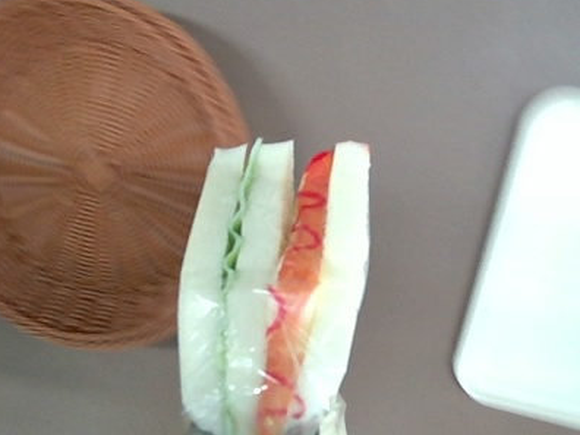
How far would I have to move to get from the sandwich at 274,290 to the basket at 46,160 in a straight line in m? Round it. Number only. 0.42
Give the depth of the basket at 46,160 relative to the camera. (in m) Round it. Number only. 0.51
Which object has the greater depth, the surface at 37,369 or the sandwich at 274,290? surface at 37,369
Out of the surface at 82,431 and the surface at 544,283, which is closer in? surface at 544,283
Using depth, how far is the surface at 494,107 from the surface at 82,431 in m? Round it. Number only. 0.50
